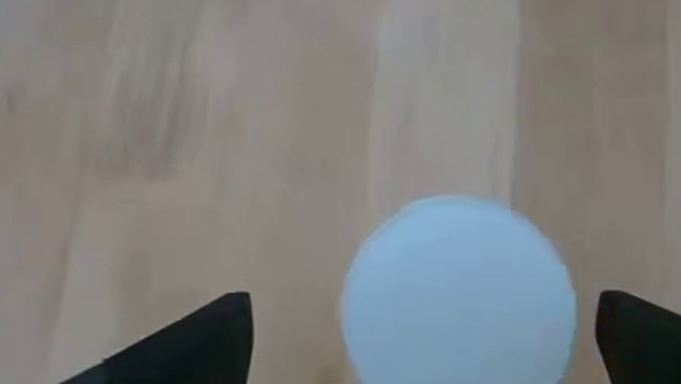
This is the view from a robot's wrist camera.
Let me know the depth of the point at (387, 284).
10.2 cm
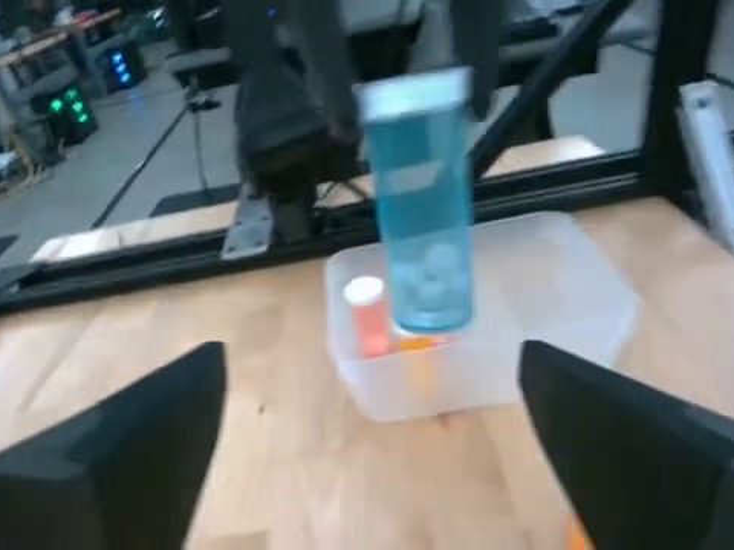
Let me know the depth of the point at (687, 57).
42.8 cm
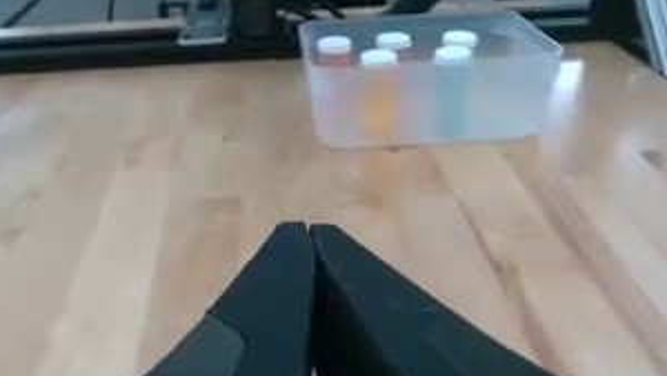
Let me know the depth of the point at (107, 323).
36.5 cm
